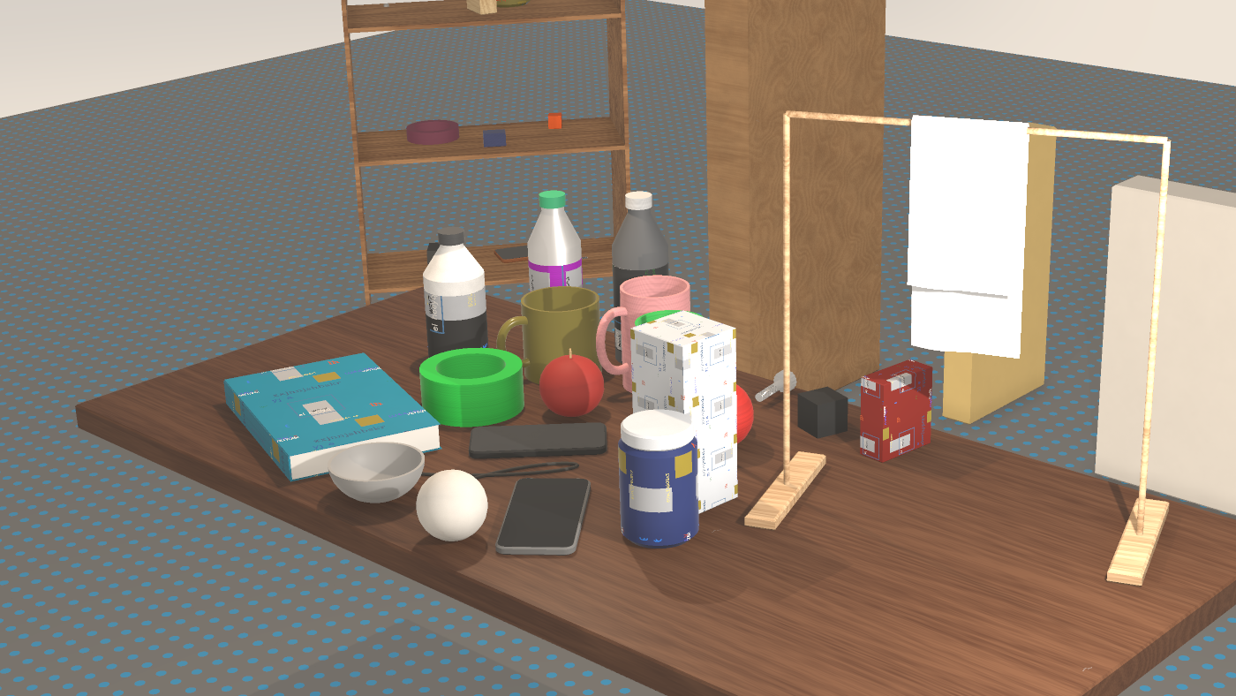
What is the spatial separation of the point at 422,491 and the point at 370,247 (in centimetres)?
323.6

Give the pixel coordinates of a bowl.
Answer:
[376, 471]

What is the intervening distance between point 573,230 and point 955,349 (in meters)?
0.592

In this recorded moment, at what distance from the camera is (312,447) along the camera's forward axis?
198.4 cm

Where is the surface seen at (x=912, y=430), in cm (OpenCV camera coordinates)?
(29.9, 8.4, 199.1)

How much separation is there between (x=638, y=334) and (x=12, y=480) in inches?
87.20

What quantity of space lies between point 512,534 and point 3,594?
5.691 ft

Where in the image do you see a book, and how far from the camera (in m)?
[327, 412], 2.069 m

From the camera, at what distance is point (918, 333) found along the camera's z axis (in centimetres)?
180.8

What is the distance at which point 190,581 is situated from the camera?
3.299 m

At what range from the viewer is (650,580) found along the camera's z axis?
175.2 cm

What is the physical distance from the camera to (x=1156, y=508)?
1.830 meters

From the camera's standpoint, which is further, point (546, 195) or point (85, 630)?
point (85, 630)

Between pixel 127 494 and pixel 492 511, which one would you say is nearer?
pixel 492 511

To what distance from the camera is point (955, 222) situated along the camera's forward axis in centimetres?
174.0

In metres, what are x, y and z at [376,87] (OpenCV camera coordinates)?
(-0.823, -0.889, 6.687)

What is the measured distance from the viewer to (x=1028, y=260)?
383.6 cm

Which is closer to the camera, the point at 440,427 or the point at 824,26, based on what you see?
the point at 440,427

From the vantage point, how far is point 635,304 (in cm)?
212.6
